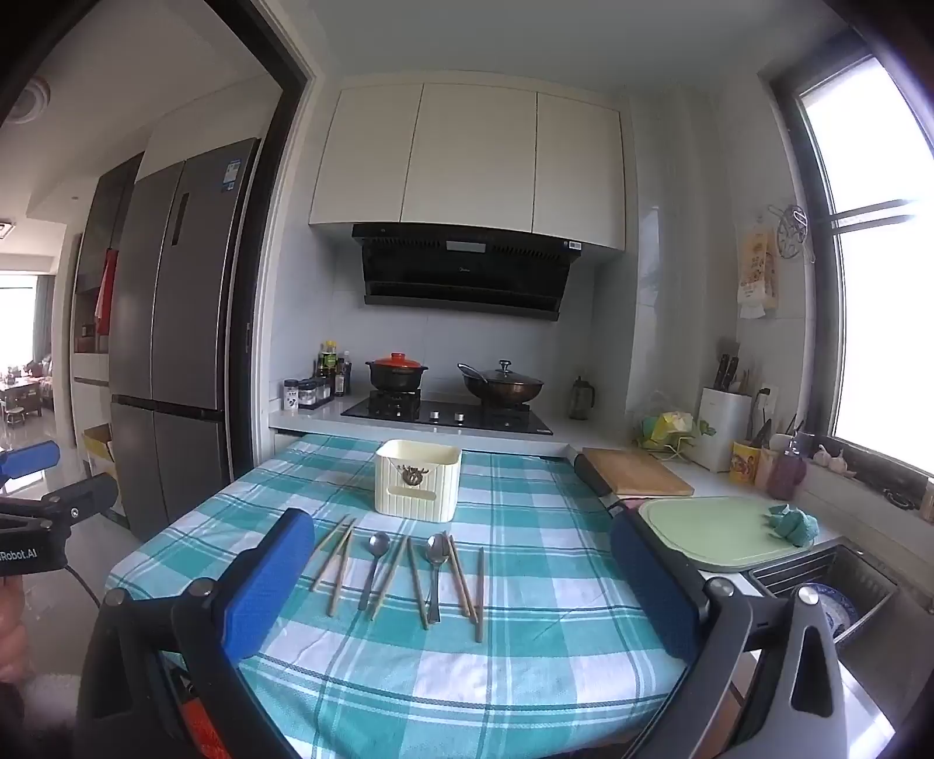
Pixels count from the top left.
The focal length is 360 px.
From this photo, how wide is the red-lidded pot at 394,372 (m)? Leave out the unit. 0.21
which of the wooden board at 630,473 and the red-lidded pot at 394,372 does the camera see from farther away red-lidded pot
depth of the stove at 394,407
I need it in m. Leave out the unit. 1.38
